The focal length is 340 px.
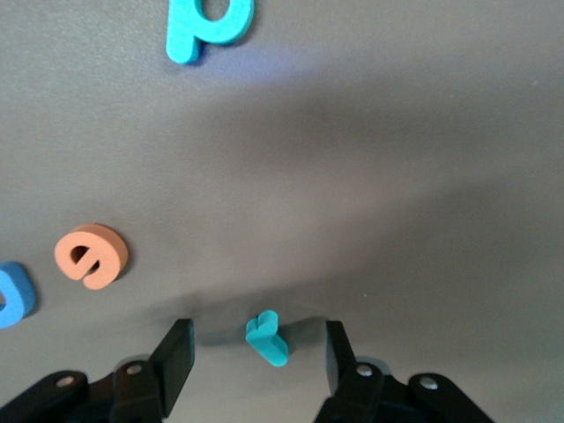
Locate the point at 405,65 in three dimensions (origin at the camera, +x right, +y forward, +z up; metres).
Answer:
(0.042, 0.117, 0.051)

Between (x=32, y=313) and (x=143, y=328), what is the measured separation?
5.0 cm

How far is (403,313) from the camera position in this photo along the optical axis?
15.6cm

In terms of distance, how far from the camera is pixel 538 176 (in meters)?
0.132

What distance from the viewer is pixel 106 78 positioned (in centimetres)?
11.8

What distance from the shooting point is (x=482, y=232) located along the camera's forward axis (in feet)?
0.462

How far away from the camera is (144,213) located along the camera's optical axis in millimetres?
137

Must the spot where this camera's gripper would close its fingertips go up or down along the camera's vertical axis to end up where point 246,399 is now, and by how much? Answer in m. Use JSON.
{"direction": "down", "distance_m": 0.037}

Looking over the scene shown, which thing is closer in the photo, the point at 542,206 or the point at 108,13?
the point at 108,13

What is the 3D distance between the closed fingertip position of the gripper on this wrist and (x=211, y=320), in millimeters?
26

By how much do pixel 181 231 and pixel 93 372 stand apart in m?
0.094

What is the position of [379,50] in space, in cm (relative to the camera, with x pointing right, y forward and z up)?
(3.2, 11.5, 5.5)

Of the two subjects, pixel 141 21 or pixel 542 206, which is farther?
pixel 542 206

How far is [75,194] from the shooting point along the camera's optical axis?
134mm

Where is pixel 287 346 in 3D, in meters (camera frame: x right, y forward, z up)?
(0.002, 0.163, -0.064)

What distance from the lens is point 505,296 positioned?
0.153 meters

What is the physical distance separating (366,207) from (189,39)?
0.286 feet

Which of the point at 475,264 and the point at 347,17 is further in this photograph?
the point at 475,264

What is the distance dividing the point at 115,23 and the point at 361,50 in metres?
0.083

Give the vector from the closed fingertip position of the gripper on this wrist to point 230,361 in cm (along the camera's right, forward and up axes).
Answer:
(-1.6, 0.3, -1.3)

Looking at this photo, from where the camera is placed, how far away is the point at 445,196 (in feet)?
0.443

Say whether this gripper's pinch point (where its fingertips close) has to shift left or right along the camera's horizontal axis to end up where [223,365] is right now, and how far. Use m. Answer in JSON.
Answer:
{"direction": "left", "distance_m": 0.019}

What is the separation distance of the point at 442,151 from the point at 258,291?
0.311 ft

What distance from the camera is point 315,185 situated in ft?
0.437

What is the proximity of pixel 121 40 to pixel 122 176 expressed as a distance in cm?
4.8
